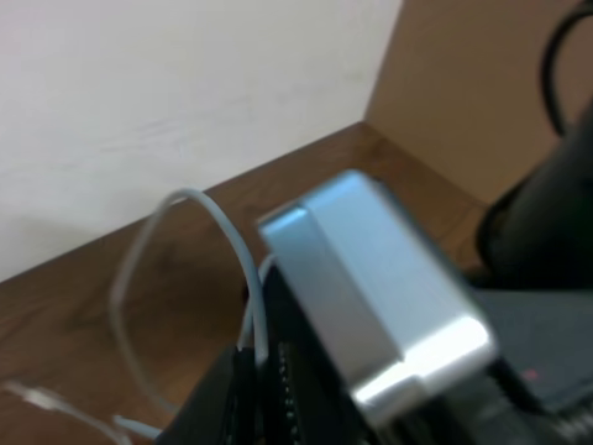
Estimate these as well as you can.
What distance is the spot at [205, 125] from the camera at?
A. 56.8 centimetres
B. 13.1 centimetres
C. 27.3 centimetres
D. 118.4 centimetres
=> A.
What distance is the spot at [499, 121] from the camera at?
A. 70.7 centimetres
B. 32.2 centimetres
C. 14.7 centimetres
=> A.
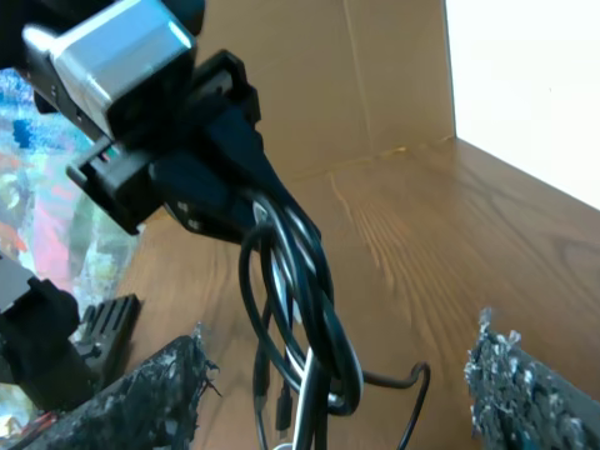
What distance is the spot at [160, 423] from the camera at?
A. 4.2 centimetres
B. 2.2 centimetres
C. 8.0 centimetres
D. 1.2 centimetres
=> C.
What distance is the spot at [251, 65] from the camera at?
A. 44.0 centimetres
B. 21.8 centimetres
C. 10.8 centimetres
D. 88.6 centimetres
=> D.
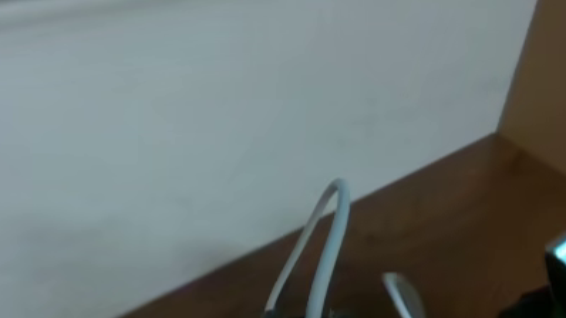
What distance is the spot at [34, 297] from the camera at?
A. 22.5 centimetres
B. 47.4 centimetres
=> B.
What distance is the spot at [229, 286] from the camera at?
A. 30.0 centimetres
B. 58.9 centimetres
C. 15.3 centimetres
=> B.
